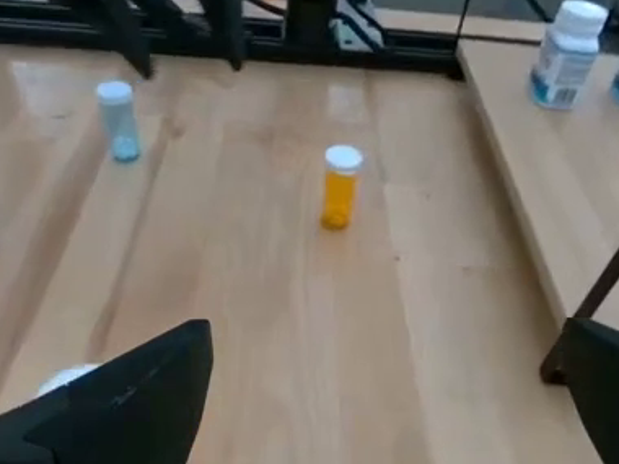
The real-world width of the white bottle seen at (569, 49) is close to 4 cm.
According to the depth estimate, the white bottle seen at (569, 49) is 44 cm from the camera.
